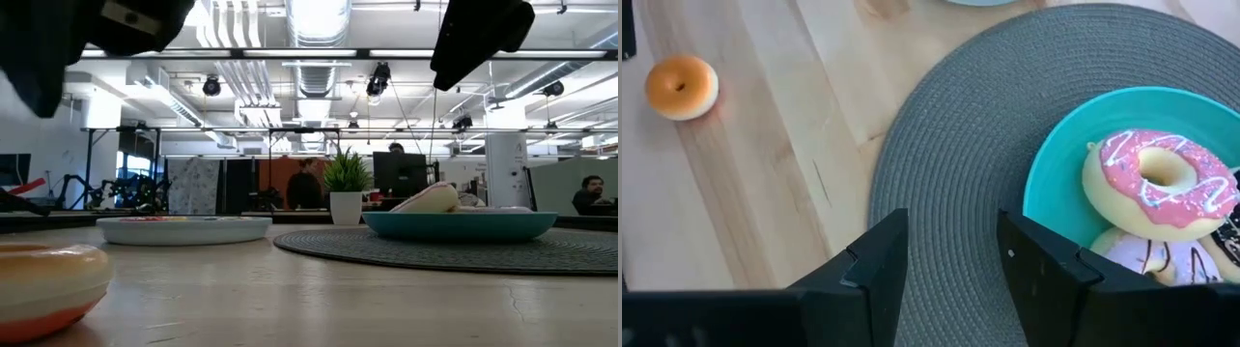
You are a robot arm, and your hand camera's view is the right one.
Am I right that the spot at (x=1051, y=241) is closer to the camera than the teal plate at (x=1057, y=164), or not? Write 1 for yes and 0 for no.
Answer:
1
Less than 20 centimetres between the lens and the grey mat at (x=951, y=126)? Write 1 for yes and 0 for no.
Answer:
0
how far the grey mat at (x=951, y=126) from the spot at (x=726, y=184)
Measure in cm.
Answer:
17.5
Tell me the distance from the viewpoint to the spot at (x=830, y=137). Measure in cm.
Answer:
24.4
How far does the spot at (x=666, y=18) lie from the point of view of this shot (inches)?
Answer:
10.2
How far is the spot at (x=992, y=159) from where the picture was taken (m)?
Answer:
0.242
